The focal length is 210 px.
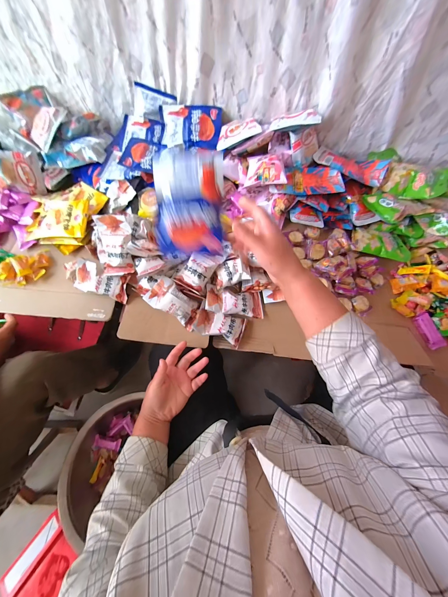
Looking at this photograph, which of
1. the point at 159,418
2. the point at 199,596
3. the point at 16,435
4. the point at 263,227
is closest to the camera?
the point at 199,596

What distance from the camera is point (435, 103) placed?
0.546 m

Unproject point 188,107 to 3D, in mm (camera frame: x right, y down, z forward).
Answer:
(-99, -542, 606)

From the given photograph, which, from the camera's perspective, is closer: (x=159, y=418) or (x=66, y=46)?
(x=159, y=418)

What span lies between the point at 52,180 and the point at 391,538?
957 mm

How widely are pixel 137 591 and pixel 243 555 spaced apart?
0.095 metres

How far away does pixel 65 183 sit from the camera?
0.671m

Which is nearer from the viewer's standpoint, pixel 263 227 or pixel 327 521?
pixel 327 521

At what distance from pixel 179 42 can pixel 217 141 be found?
0.205m

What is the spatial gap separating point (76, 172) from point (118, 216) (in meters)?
0.329

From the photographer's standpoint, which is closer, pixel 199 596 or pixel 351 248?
pixel 199 596

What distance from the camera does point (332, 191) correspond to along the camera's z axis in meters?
0.570

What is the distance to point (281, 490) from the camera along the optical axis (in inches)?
8.70

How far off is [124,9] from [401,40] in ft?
1.954

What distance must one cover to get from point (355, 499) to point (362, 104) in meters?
0.829

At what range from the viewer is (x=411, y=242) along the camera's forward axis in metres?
0.635

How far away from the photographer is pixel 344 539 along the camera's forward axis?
174mm

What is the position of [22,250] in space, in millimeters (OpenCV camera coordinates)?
(-553, -133, 588)

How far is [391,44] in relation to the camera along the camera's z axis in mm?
460

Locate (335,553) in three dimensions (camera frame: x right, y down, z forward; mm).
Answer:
(88, 203, 170)

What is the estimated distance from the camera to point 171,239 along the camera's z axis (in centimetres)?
36.9

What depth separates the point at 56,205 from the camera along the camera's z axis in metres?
0.575

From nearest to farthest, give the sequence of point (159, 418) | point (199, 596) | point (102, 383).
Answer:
point (199, 596) → point (159, 418) → point (102, 383)
